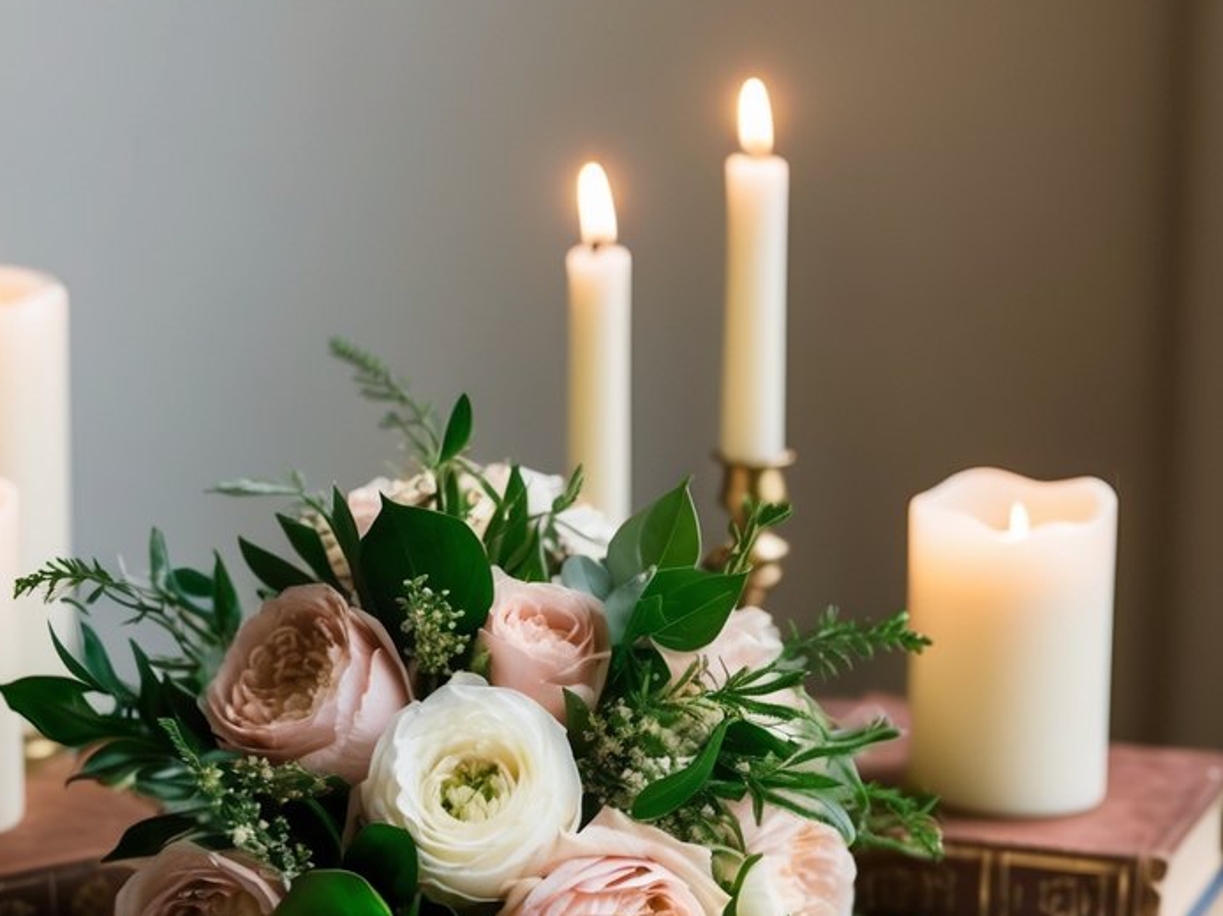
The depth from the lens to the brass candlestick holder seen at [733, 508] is 155 centimetres.
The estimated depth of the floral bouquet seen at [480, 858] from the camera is 124 centimetres.
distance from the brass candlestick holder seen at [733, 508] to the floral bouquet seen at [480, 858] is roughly 36 centimetres
